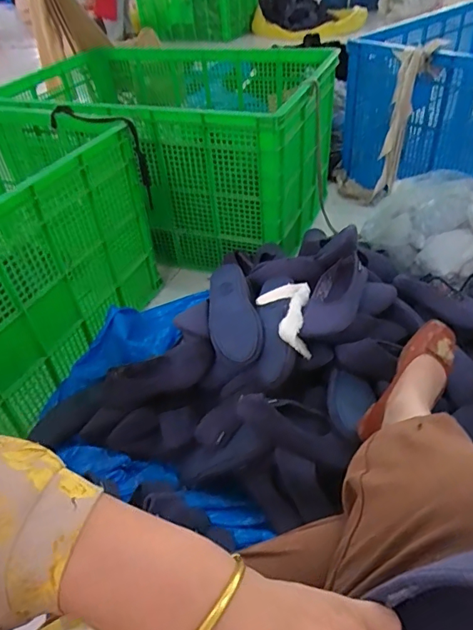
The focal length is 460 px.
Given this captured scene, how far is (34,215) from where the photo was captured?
99.4 cm

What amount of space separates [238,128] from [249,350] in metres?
0.631

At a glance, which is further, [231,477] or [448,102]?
[448,102]

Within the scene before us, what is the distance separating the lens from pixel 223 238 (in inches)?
58.44

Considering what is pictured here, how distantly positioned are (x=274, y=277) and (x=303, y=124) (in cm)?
61.0

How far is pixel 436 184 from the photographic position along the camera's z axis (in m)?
1.499

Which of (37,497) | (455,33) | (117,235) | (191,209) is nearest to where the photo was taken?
(37,497)

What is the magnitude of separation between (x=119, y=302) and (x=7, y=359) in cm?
39.8

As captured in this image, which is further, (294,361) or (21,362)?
(21,362)

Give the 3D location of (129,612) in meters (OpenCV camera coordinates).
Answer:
(-0.045, 0.124, 0.190)

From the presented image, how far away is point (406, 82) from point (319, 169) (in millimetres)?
390

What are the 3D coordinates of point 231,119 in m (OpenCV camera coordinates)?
(-0.014, -0.511, 1.189)

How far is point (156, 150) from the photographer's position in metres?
1.373

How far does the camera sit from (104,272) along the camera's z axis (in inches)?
48.26

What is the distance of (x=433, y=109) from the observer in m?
1.573

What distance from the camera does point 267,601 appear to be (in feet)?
0.669

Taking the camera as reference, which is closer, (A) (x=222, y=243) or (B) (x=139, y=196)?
(B) (x=139, y=196)

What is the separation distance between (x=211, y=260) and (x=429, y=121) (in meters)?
0.907

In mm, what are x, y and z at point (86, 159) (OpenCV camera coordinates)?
(-350, -363, 1057)

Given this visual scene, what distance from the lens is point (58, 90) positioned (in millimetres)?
1785

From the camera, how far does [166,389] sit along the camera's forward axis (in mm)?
981

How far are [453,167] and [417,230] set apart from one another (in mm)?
438

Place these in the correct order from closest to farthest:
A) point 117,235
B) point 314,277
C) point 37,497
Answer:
1. point 37,497
2. point 314,277
3. point 117,235
